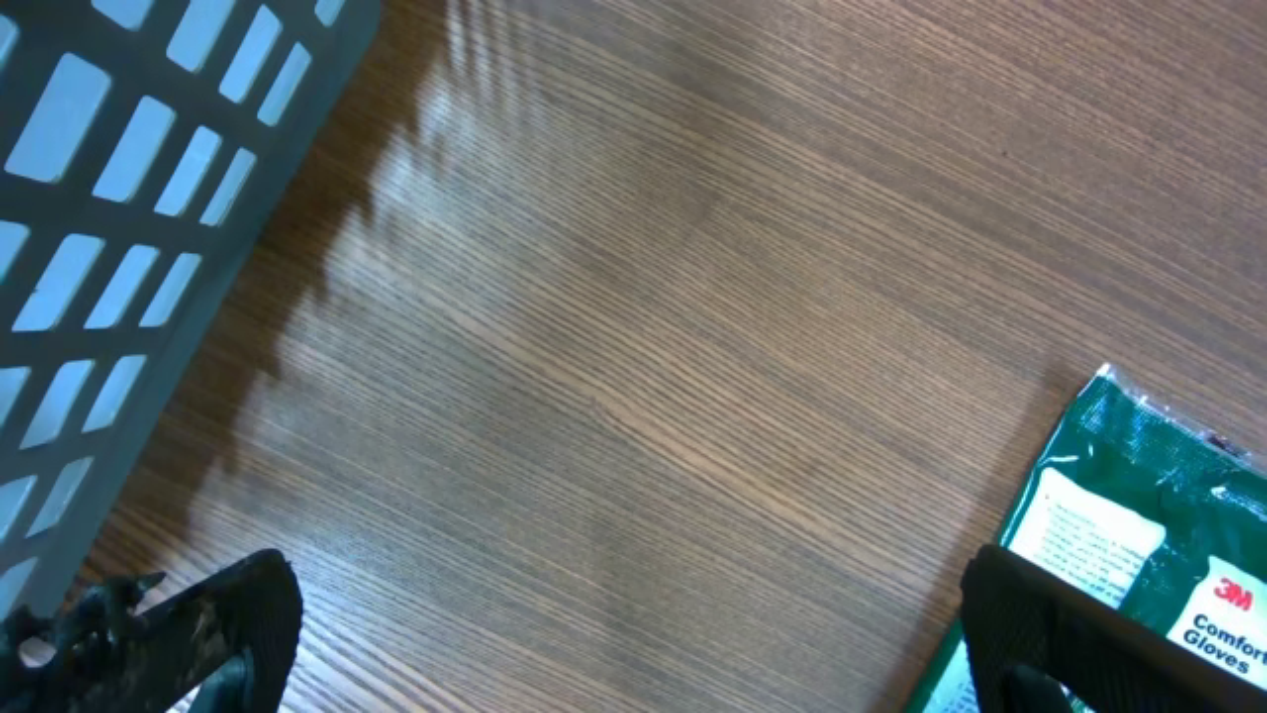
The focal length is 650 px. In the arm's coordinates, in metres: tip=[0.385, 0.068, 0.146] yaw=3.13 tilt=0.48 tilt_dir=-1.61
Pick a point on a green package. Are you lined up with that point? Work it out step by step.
Green package: pixel (1137, 517)
Going straight down, the gripper lands at: (625, 452)
Error right in the image ≈ 0.203 m
Error up in the image ≈ -0.024 m
Image right, in the arm's axes = (cos(yaw), sin(yaw)) = (cos(3.13), sin(3.13)) = (-1.000, 0.012)
Image up, in the arm's axes = (-sin(yaw), cos(yaw)) = (-0.012, -1.000)
Move = error right × image right + error up × image up = 0.203 × (-1.000, 0.012) + (-0.024) × (-0.012, -1.000) = (-0.203, 0.026) m
Goal = tip + move = (0.385, 0.068) + (-0.203, 0.026) = (0.182, 0.094) m
Length of the move = √((-0.203)² + 0.026²) = 0.205 m
Lined up (within 0.02 m)? 0.205 ≥ 0.02, so no
